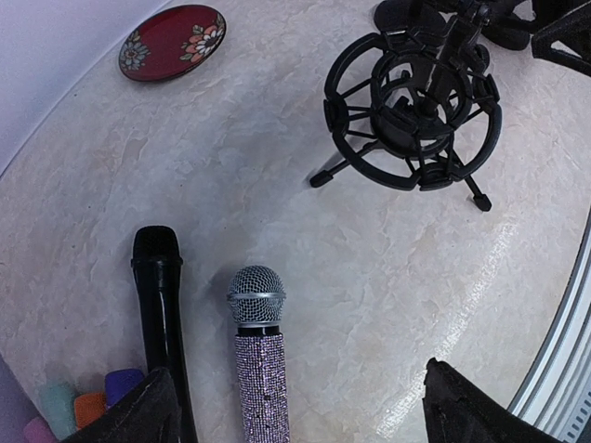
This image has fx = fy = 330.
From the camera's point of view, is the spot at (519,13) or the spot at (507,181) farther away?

The spot at (519,13) is further away.

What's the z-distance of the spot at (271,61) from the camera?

About 15.1 in from the camera.

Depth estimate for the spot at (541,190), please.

Roughly 12.6 in from the viewpoint.

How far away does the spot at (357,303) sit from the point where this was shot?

I'd say 11.6 in.

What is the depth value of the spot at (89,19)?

Approximately 14.4 in.

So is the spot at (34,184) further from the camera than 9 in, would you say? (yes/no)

yes

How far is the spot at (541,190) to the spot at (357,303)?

My estimate is 10.5 in.

